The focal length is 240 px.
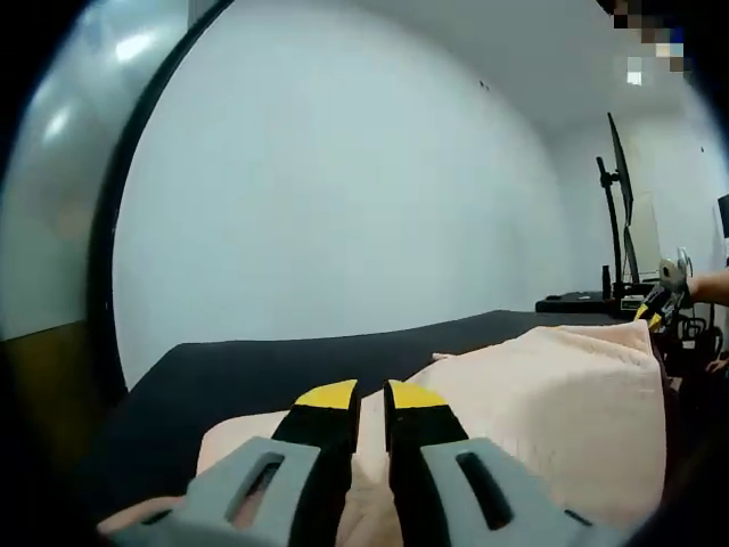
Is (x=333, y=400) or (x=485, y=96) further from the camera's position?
(x=485, y=96)

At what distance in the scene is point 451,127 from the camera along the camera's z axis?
928mm

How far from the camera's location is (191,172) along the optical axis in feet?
1.411

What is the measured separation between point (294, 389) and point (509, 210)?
130.2 cm

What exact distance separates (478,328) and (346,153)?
2.084 feet

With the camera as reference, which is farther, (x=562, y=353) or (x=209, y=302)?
(x=209, y=302)

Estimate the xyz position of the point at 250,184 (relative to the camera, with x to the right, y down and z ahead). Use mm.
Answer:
(-293, -221, 511)

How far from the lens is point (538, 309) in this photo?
1.240 metres

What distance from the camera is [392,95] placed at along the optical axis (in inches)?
30.01

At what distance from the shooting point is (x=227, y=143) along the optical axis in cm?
47.4

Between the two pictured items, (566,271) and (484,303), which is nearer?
(484,303)

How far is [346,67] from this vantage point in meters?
0.668

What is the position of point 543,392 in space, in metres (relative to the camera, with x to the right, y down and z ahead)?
(0.195, 0.132, 0.192)

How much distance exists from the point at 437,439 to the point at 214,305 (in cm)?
54.6

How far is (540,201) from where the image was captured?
1426 mm

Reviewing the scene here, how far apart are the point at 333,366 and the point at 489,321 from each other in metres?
0.574

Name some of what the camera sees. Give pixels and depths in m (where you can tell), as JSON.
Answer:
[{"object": "towel", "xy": [547, 389], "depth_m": 0.197}, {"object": "black table", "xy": [285, 354], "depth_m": 0.409}, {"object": "dark monitor", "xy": [619, 171]}]

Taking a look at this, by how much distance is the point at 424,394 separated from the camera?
0.093 m
